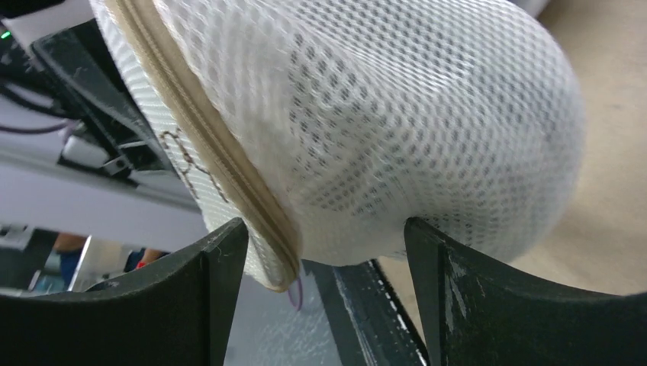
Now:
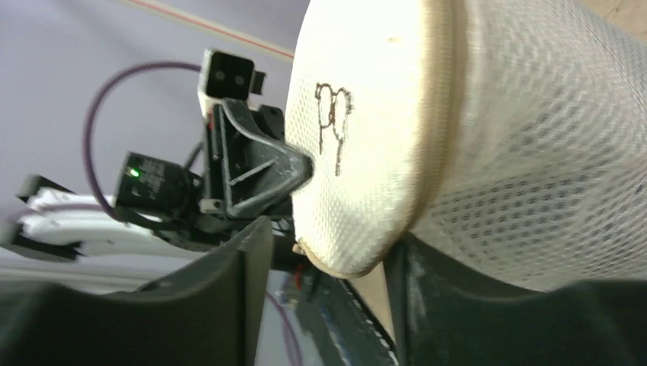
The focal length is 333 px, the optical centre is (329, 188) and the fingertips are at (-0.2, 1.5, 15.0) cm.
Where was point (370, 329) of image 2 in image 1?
[380, 290]
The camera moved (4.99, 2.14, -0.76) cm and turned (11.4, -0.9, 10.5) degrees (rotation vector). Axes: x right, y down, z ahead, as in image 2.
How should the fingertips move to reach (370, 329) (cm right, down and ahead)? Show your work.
Match in image 1: (380, 290)
Lens distortion: small
Without the rotation = (380, 290) rotated by (-11.4, 0.9, -10.5) degrees = (416, 355)
Parallax in x = 416 - 370 = 46 px
Pixels from centre = 416 - 329 = 87 px
Depth = (focal length * move right - pixels from centre * move ahead) / parallax = (333 * 4.99 - 87 * (-0.76)) / 46 = (1661.67 - (-66.12)) / 46 = 1727.79 / 46 = 37.6 cm
Right of the camera: about 4.6 cm
Down from the camera: about 16.1 cm
From the fingertips = (right, down, depth) - fingertips = (4.6, 16.1, 37.6) - (-0.2, 1.5, 15.0) = (4.8, 14.6, 22.6) cm
Between the fingers? no
